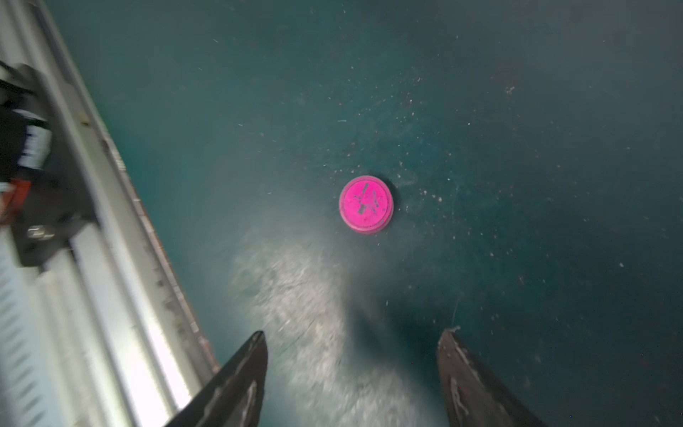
the pink lid near (366, 203) width across ... 3 cm
the pink lid near (366, 203) distance from viewpoint ... 15 cm
